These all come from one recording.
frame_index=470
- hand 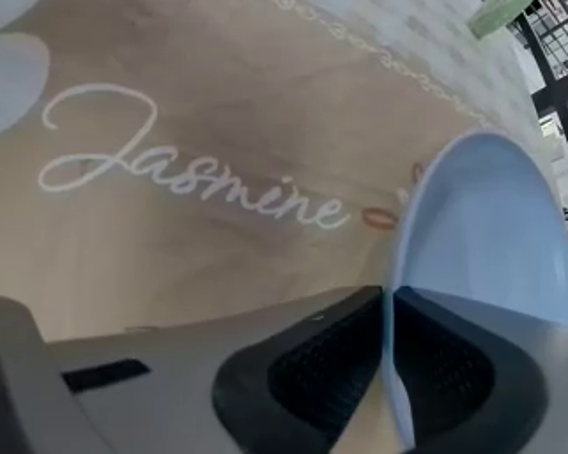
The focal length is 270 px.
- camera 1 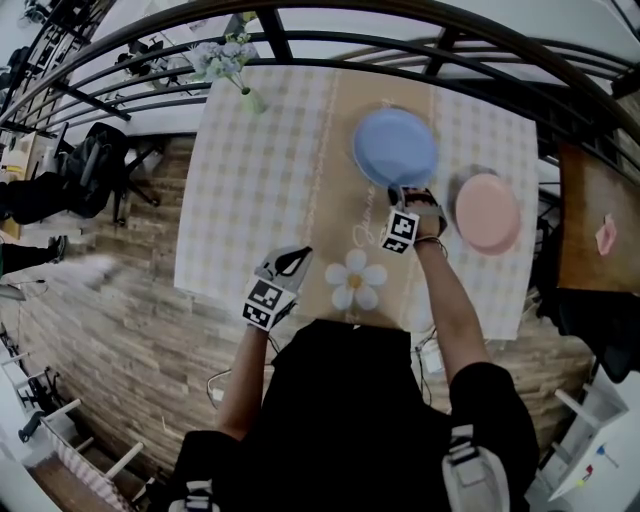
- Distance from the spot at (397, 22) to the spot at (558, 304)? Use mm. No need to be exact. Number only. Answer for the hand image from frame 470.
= 334
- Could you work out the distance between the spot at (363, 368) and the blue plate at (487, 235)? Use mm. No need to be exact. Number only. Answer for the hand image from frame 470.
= 139
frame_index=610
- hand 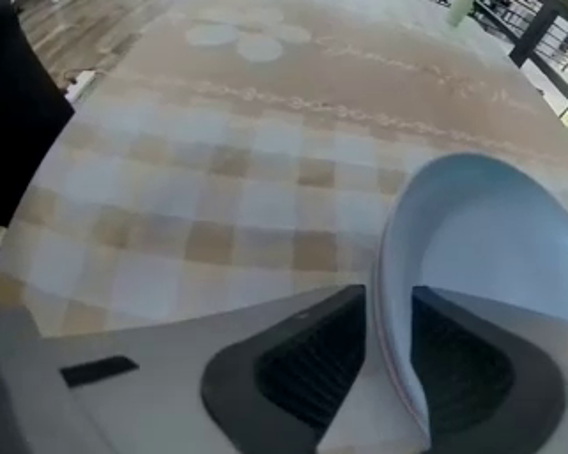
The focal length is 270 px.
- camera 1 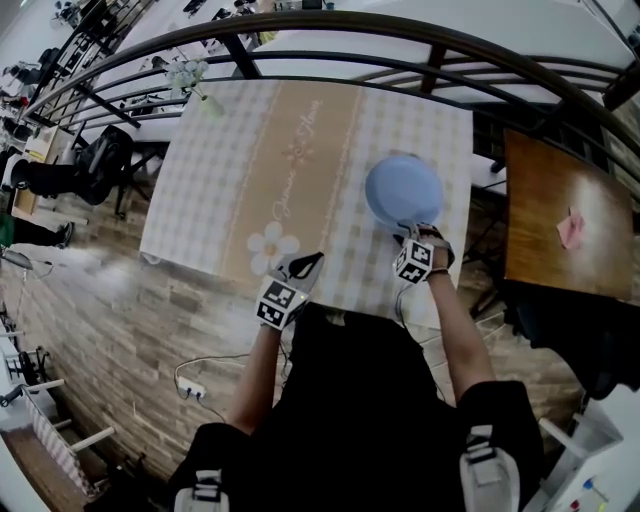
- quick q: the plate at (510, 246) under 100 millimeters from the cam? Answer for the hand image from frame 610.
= no
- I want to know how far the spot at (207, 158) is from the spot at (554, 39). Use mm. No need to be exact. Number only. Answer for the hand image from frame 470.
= 4673
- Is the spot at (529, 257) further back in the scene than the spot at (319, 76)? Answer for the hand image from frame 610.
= no
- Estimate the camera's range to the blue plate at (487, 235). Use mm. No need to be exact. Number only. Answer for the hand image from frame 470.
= 163
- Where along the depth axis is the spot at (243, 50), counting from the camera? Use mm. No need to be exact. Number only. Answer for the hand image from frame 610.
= 308
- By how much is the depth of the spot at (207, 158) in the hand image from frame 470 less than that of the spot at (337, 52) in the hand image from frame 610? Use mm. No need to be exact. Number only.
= 187
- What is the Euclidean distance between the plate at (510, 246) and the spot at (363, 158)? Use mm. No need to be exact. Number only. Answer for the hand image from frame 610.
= 159
